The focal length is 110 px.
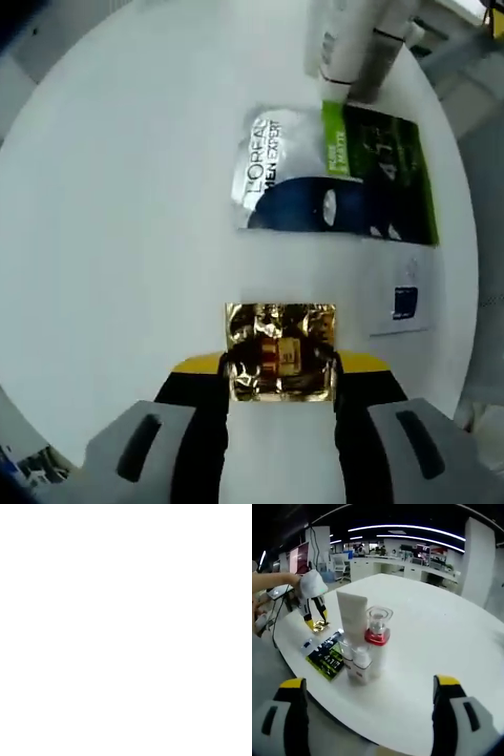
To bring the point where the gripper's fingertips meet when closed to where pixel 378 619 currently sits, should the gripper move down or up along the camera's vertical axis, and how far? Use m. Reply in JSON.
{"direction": "up", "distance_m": 0.069}

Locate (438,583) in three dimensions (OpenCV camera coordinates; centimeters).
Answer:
(166.1, -125.3, 250.9)

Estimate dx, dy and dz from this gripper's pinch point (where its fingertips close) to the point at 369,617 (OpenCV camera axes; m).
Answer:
(-0.015, -0.073, 0.036)

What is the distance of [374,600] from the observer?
0.564 m

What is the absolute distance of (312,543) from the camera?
2493 millimetres

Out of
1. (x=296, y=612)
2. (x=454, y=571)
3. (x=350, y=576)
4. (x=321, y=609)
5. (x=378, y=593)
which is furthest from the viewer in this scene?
(x=454, y=571)

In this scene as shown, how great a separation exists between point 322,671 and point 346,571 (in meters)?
3.436

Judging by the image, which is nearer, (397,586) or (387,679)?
(387,679)

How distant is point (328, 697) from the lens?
19.6 cm

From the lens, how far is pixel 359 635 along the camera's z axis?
186 millimetres

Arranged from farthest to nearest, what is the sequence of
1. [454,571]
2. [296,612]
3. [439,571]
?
[454,571], [439,571], [296,612]

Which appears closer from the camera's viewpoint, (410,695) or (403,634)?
(410,695)

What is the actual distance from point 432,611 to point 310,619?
0.548 m

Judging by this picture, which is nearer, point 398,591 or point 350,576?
point 398,591

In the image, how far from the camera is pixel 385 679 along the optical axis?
24.6 cm

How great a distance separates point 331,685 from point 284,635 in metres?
0.308

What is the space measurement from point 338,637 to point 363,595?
354 millimetres

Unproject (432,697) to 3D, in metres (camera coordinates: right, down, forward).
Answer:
(0.133, 0.160, 0.206)

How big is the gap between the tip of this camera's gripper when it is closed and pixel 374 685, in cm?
12.8

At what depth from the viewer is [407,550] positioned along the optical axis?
3.890 metres

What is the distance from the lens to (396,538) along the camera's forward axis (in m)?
3.753

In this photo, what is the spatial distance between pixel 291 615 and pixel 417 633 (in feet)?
1.952

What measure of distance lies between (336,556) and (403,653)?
11.891 feet

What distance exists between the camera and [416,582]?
3.003ft

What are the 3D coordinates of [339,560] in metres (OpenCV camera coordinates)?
(-1.129, -2.129, 2.770)

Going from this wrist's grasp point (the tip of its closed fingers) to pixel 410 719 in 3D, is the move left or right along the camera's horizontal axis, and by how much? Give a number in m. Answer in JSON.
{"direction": "right", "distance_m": 0.071}

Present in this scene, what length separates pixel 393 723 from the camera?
0.539 feet
